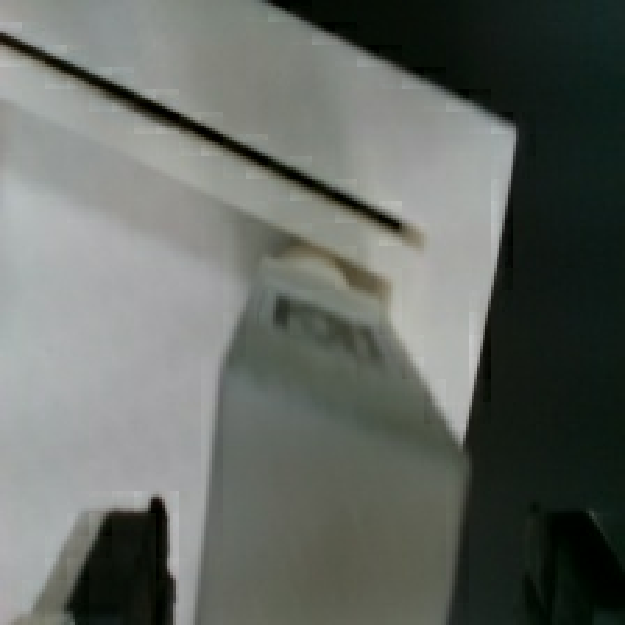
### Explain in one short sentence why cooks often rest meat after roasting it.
Resting lets the meat keep more of its juices when it is cut.

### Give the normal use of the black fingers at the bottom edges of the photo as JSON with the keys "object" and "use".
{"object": "black gripper fingers", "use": "grasping and holding objects"}

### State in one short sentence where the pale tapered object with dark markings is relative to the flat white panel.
The pale tapered object is in front of the flat white panel, partly covering it.

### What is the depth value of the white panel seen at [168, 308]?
143 mm.

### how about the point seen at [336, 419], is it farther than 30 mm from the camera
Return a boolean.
True

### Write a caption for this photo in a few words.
Blurry close-up of pale parts near a gripper

